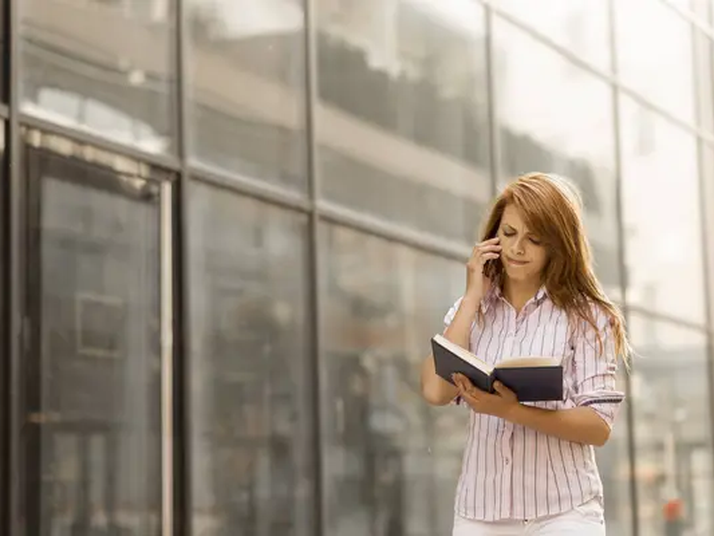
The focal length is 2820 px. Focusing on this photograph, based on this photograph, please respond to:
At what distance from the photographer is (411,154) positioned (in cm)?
1855

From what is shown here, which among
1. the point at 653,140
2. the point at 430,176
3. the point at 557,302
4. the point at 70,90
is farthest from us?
the point at 653,140

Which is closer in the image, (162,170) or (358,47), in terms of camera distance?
(162,170)

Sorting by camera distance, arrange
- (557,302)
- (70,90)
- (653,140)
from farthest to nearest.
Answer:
(653,140) > (70,90) > (557,302)

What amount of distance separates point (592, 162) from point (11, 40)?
13740 millimetres

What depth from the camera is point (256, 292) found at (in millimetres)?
14833

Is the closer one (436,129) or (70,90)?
(70,90)

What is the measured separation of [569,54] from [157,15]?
10.8 m

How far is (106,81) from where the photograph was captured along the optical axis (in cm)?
1288

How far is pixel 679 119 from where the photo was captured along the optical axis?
2922 cm

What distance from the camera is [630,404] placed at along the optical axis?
26.2m

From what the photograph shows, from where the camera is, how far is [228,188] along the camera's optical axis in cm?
1457

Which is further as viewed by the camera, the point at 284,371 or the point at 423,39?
the point at 423,39

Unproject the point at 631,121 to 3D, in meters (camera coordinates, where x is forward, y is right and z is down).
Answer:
(26.75, 2.60, -1.39)

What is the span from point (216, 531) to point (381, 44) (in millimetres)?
4869

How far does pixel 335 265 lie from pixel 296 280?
939 mm

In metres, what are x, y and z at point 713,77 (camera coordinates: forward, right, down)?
(31.31, 3.95, -2.12)

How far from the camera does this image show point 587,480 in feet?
24.7

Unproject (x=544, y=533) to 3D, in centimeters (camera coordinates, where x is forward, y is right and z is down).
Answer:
(744, 49, 70)

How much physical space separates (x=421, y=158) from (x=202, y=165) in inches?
187

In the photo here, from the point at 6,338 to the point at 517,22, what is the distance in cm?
1137

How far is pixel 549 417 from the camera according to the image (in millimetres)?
7391

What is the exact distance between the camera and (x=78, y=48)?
1252 cm
